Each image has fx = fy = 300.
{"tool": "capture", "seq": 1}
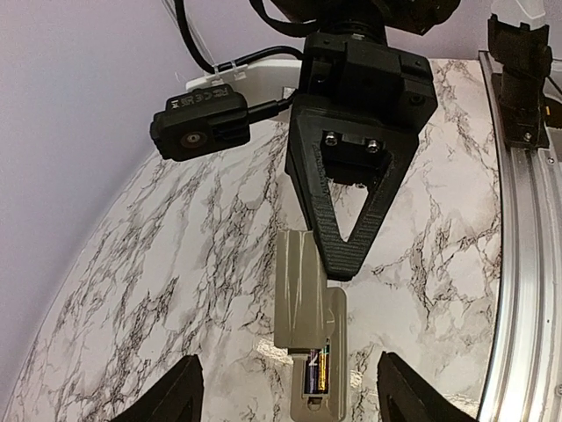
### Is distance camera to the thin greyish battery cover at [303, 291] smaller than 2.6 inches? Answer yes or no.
No

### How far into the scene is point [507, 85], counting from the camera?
12.6 inches

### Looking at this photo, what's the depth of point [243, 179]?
18.2 inches

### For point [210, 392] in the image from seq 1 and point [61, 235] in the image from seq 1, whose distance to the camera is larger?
Point [61, 235] in the image from seq 1

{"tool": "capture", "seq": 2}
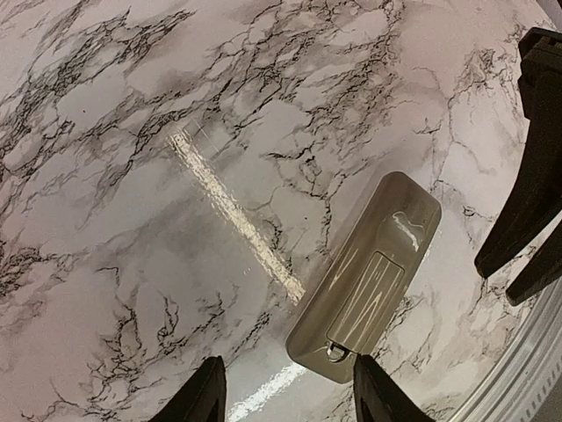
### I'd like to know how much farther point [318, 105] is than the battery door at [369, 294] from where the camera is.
1.3 inches

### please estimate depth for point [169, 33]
7.0 inches

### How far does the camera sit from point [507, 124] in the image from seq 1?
12.7 inches

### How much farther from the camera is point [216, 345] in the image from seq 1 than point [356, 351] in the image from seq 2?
6.0 inches

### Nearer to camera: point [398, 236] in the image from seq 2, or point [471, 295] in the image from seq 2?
Point [398, 236] in the image from seq 2

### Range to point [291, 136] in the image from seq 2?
7.2 inches

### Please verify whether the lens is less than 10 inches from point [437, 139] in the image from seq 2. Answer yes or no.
Yes

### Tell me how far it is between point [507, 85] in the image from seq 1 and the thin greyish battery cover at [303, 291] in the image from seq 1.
17.0 inches

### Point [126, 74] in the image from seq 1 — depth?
23.5 inches

